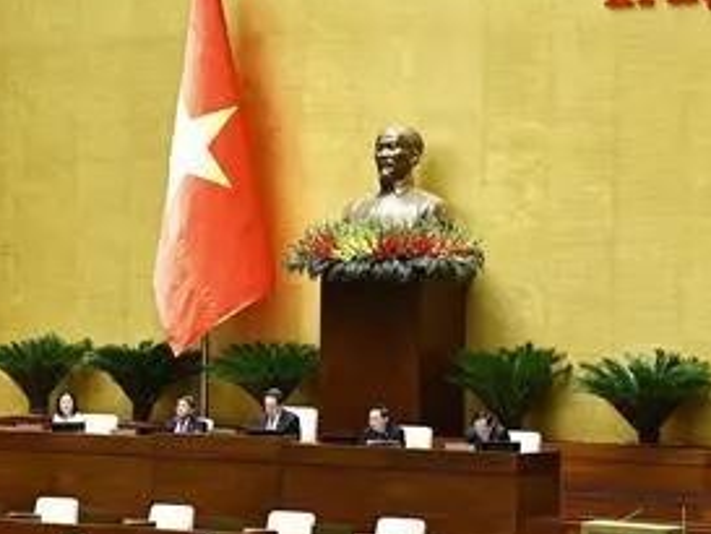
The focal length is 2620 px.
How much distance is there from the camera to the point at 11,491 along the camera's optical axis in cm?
1806

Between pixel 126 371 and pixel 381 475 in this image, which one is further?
pixel 126 371

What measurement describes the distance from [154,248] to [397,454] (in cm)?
489

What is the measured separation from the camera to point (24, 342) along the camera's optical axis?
810 inches

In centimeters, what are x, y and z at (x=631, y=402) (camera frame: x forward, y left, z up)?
(1828, -190, -94)

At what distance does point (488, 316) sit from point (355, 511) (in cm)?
340

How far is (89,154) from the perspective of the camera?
69.4ft

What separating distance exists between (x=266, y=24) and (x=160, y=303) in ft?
7.88

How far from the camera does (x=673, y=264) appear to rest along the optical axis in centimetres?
1912

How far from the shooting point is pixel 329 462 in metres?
16.8

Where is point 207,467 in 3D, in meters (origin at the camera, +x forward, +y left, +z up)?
(17.32, 0.98, -1.33)

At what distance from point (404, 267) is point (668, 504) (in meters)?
2.42

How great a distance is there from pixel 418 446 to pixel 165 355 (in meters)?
3.77

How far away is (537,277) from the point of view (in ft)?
64.1

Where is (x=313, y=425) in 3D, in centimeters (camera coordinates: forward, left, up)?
(1794, 28, -109)

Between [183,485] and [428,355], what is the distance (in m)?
2.26

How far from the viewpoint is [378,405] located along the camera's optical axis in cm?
1828

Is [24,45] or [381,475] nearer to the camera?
[381,475]

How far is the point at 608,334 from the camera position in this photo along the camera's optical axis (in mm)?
19301

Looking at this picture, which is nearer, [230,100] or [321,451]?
[321,451]

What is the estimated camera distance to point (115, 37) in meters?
21.1
